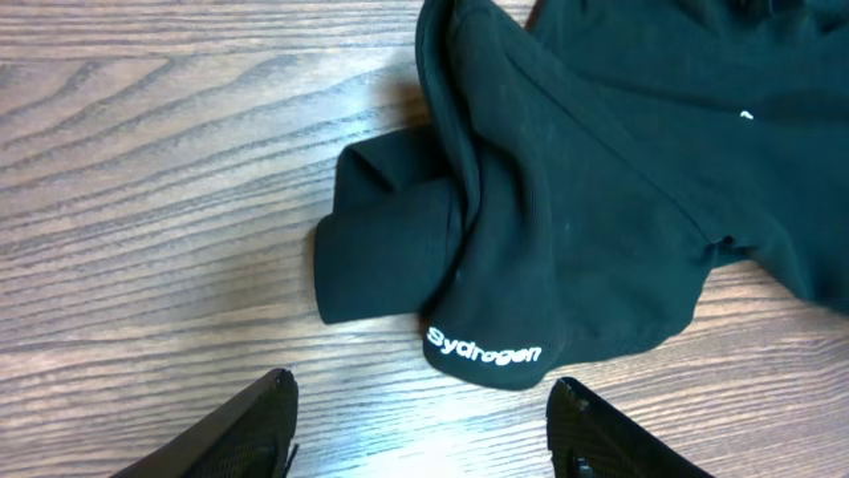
how far up or down should you move the gripper, in its own frame, to line up on the dark fabric located at (x=624, y=163) in centimetres?
1.6 centimeters up.

Gripper needs to go left or right to reach the dark fabric located at (x=624, y=163)?
From what I can see, right.

Along the approach vector, what's the offset from the TCP to the dark fabric located at (x=624, y=163) in centimetres?
The dark fabric located at (x=624, y=163): 12.7 centimeters.

